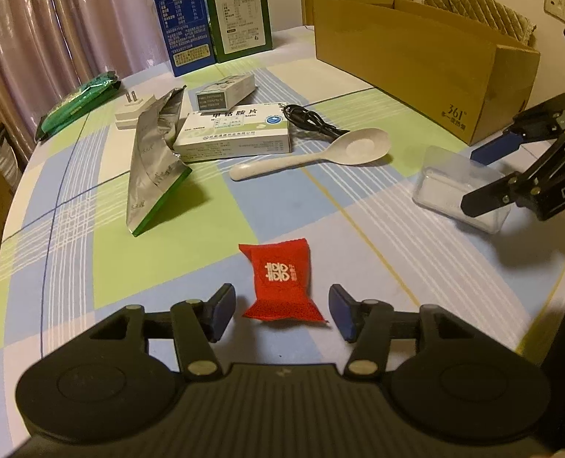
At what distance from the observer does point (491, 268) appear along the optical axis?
0.167m

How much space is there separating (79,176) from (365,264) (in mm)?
364

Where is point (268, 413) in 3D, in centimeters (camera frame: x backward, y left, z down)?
(-4.6, 0.3, 3.7)

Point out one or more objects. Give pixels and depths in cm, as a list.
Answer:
- checked tablecloth (113, 268): 20.1 cm

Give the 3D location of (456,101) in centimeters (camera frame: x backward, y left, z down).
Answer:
(-24.2, -20.0, -14.5)

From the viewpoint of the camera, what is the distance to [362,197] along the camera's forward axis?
224 millimetres

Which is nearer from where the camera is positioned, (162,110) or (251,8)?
(162,110)

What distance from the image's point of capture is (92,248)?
0.713ft

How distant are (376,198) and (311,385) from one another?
0.193 metres

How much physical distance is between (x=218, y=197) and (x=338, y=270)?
125 mm

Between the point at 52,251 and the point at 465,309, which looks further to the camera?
the point at 52,251

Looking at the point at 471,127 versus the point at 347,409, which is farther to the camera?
the point at 471,127

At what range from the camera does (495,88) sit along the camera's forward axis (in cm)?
20.1

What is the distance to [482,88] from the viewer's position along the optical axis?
200 mm

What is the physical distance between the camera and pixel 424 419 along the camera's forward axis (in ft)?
0.130

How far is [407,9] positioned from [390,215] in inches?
19.64

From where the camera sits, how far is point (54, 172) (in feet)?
1.028

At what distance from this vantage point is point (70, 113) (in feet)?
1.326
